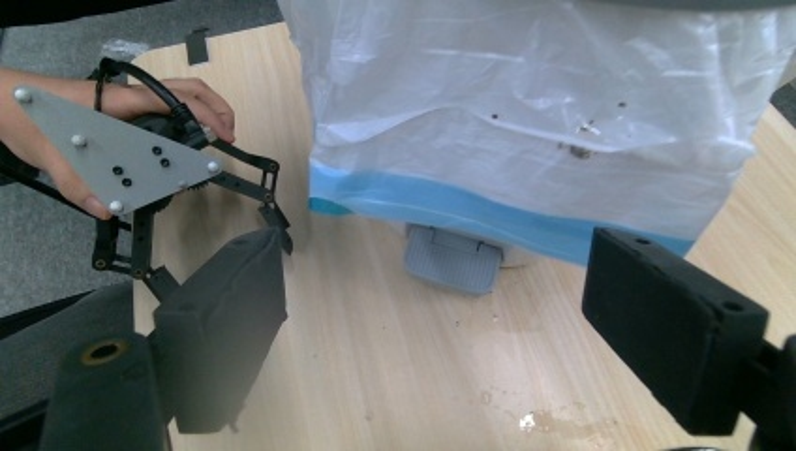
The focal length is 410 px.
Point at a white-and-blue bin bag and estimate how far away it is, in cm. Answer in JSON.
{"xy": [524, 121], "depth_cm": 13.0}
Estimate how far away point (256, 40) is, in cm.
43.6
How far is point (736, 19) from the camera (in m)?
0.100
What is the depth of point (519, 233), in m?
0.153
